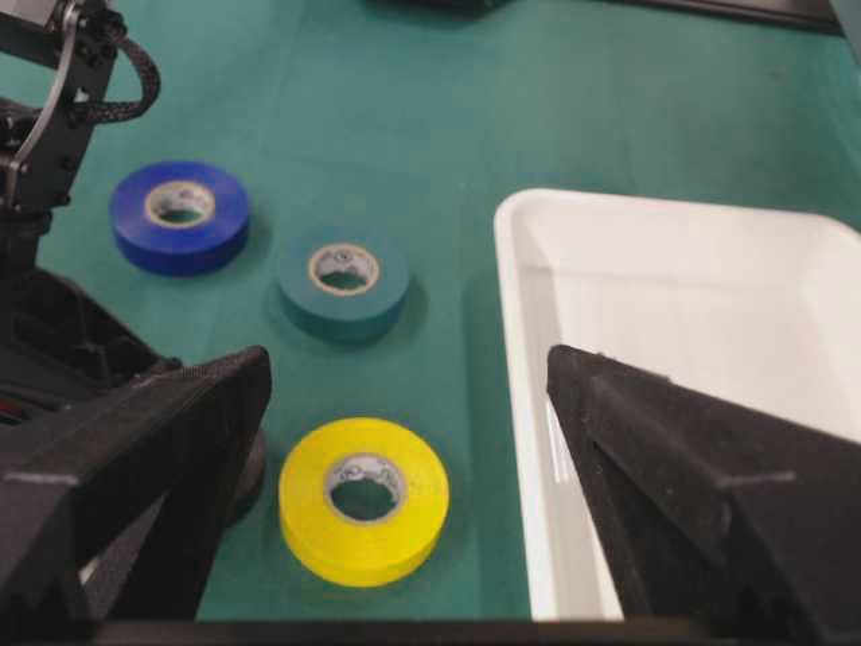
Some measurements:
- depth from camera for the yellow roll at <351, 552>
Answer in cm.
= 36.0
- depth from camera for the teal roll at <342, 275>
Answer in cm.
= 47.9
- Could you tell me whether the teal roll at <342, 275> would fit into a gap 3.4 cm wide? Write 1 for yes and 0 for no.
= 0
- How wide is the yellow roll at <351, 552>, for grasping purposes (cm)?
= 7.2
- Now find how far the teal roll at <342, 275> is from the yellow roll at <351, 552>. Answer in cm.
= 17.2
